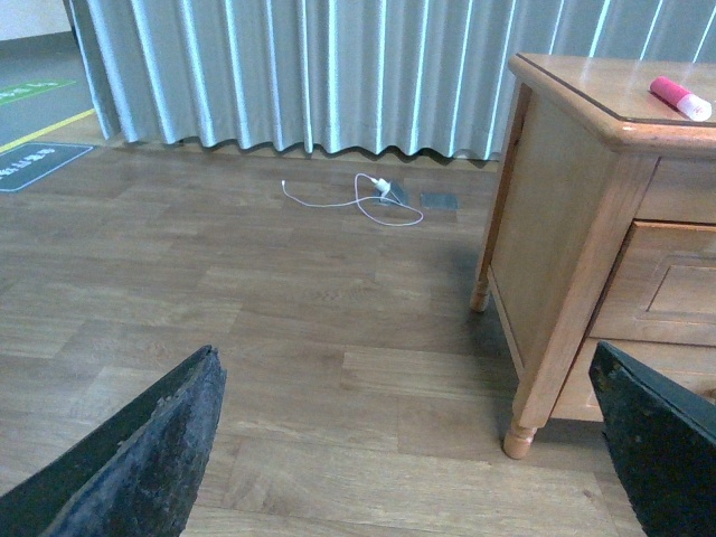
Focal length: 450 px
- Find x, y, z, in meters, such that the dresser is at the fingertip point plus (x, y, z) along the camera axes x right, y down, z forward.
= 0.234, -0.059, 0.342
